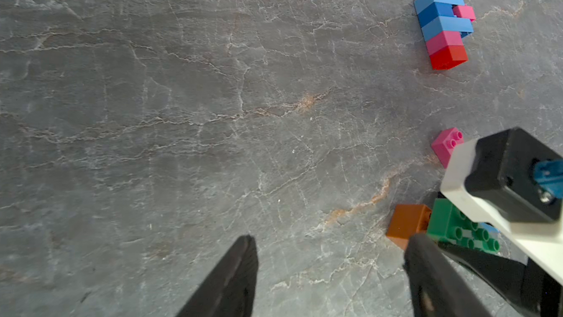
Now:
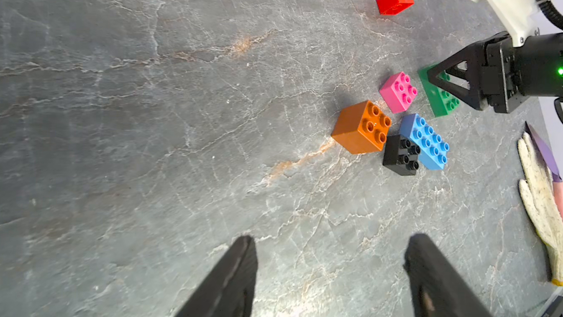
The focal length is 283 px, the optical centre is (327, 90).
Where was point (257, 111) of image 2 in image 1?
[317, 160]
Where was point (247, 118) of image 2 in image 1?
[308, 167]
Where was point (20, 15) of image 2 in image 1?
[154, 82]
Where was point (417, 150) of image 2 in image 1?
hidden
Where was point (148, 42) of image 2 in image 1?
[236, 101]
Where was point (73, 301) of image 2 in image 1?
[169, 313]
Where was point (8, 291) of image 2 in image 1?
[129, 295]
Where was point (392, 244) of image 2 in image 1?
hidden
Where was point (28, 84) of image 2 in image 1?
[154, 133]
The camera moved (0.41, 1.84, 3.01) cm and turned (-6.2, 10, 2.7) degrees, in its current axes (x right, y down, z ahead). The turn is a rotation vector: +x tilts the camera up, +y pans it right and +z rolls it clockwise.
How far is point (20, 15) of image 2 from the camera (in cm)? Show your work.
Match in image 1: (154, 82)
Lens distortion: small
Corrected for the turn = (154, 82) rotated by (6.2, -10, -2.7) degrees = (74, 58)
Parallax in x = 74 - 20 = 54 px
Pixels from centre = 74 - 327 = -253 px
Depth = (focal length × move right - pixels from centre × move ahead) / parallax = (283 × 0.41 - (-253) × 3.01) / 54 = (116.03 - (-761.53)) / 54 = 877.56 / 54 = 16.3 cm
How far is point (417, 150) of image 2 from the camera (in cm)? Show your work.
Match in image 1: hidden, so can't triangulate
Estimated depth ≈ 30.7 cm
